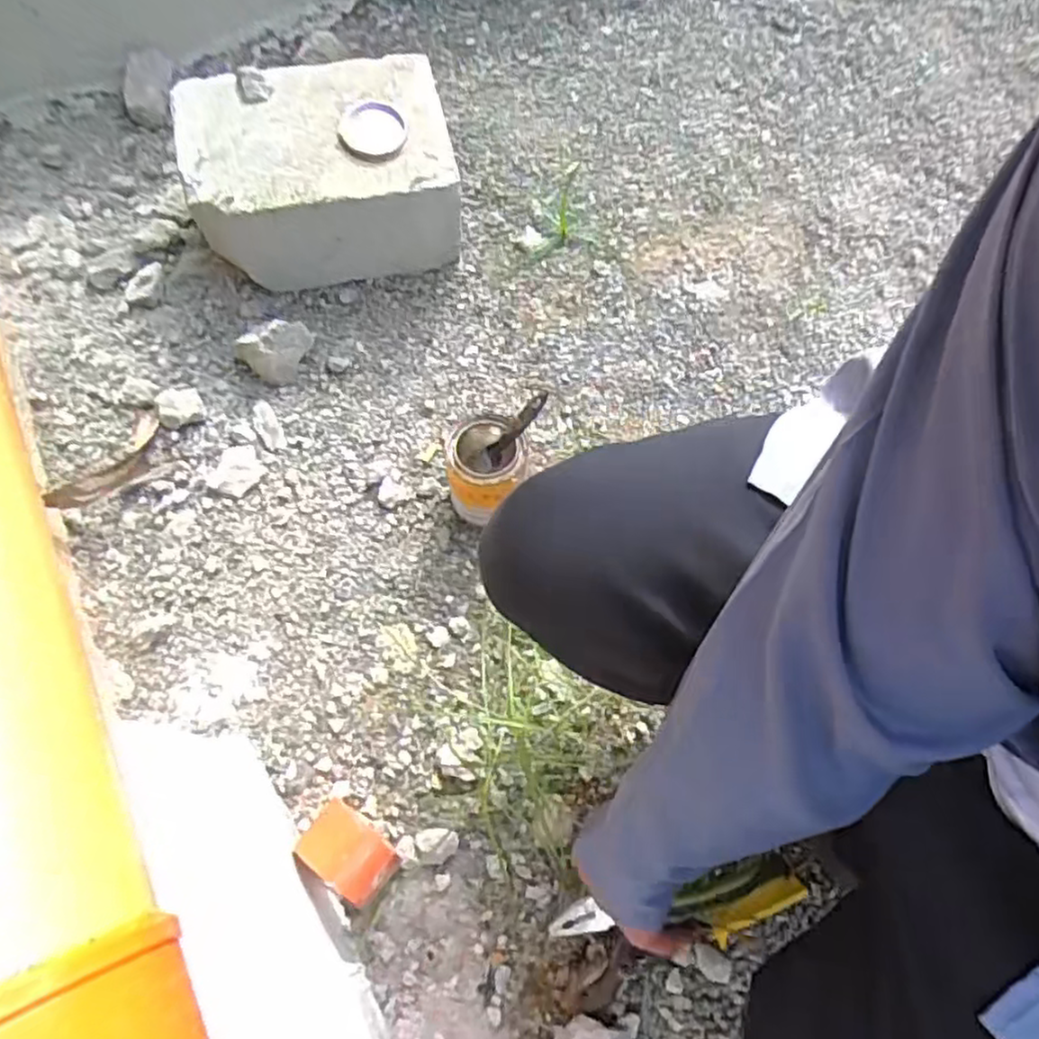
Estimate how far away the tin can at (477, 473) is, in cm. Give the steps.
Opposite edges: (483, 415), (483, 526)
Physical size ≈ 11.6 cm
Size in the image = 526 - 415 = 111 px
Focal length ≈ 700 px
Distance = focal length * physical size / size in the image = 700 * 11.6 / 111 = 73.2 cm
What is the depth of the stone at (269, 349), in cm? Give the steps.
Opposite edges: (234, 344), (313, 344)
Physical size ≈ 8.9 cm
Size in the image = 313 - 234 = 79 px
Distance = focal length * physical size / size in the image = 700 * 8.9 / 79 = 78.9 cm
